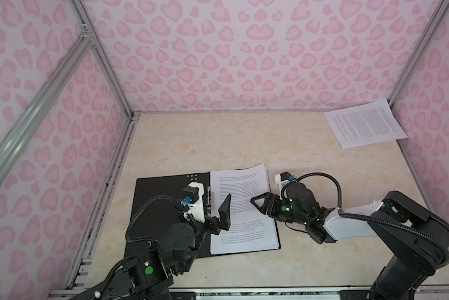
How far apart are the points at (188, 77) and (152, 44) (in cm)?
18.9
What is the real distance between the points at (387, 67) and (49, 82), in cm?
118.4
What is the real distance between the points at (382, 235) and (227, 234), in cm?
50.5
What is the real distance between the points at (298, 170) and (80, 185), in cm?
77.5
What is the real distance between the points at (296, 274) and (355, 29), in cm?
85.0
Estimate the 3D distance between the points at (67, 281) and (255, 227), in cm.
60.4
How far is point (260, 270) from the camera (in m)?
0.81
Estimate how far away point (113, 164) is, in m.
1.11
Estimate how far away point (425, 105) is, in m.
1.04
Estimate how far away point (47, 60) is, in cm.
78.3
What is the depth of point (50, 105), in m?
0.74
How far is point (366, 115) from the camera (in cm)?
121.6
